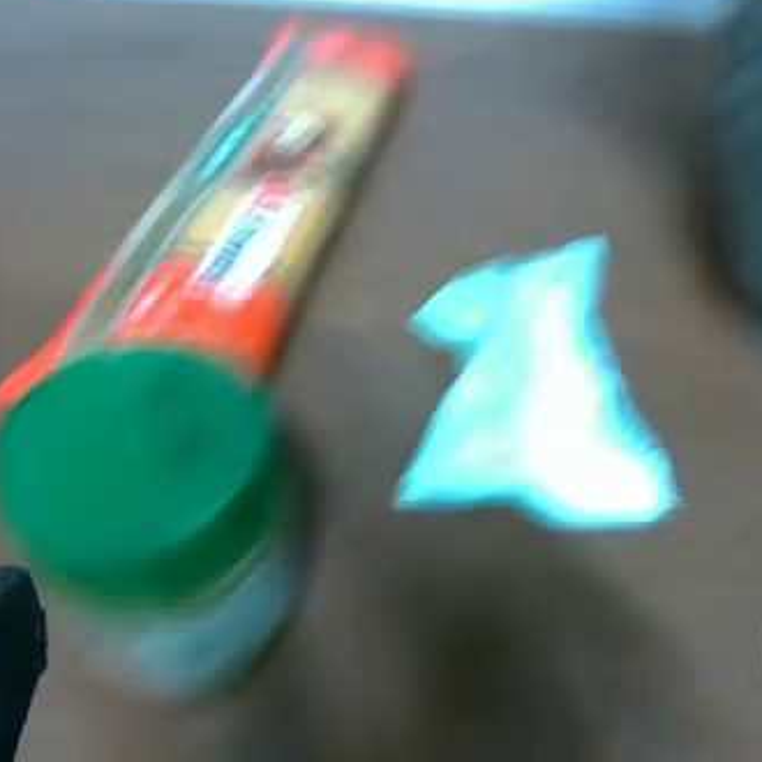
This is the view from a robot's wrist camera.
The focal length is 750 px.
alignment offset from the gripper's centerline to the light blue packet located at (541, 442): right by 4 centimeters, down by 6 centimeters
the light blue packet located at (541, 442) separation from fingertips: 15 centimeters
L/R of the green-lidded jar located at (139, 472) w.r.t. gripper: left
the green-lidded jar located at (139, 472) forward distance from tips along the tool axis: 7 centimeters
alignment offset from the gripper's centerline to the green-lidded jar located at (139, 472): left by 6 centimeters, down by 3 centimeters
